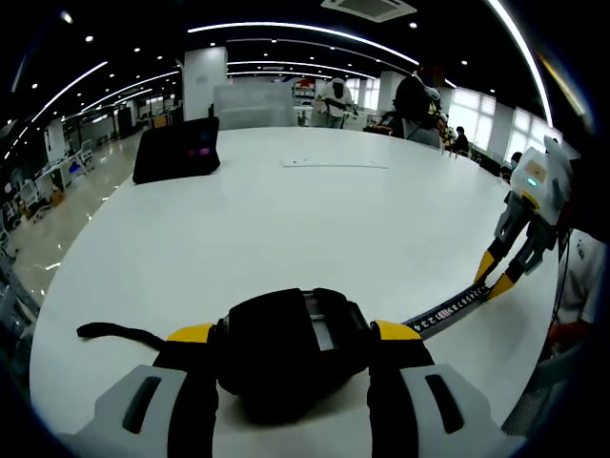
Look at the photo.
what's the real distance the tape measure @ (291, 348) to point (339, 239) 19.5 centimeters
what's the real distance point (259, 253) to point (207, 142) 33.0 centimeters
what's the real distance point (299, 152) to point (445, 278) 49.9 centimeters
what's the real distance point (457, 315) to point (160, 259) 33.9 centimeters
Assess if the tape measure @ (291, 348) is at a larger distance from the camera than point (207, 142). nope
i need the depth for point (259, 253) 22.1 centimeters
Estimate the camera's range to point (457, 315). 15.0 centimeters
